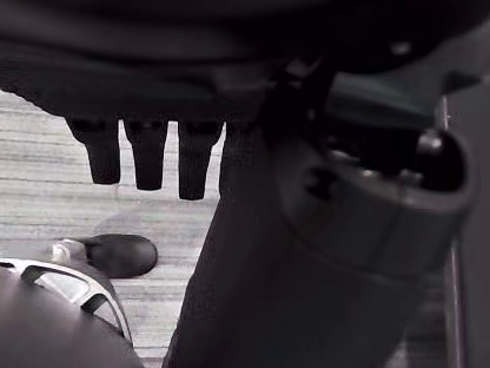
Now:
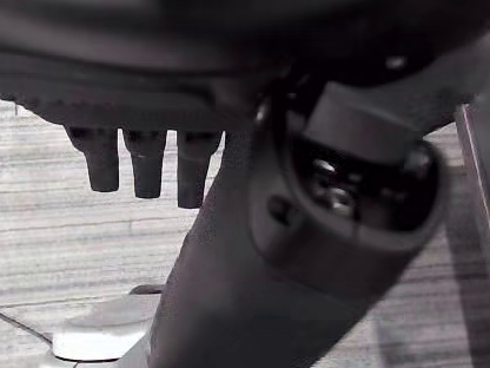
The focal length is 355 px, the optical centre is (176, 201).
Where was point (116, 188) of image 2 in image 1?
on the gripper
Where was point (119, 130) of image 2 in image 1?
on the gripper
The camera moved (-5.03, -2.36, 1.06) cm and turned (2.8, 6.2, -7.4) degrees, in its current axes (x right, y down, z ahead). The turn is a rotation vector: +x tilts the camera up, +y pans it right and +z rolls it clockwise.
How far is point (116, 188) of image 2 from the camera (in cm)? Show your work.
Same point in image 1: it moves with the camera, so can't triangulate
Depth ≈ 6.6 cm
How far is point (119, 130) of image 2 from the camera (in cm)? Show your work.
Same point in image 1: it moves with the camera, so can't triangulate
Depth ≈ 6.7 cm
